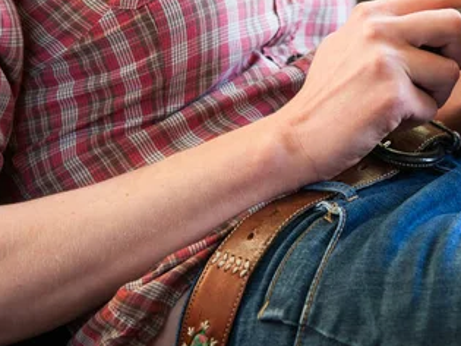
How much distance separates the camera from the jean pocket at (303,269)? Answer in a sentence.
The camera is 742 mm from the jean pocket at (303,269).
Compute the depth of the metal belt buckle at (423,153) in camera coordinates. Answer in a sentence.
It's 838 mm away.
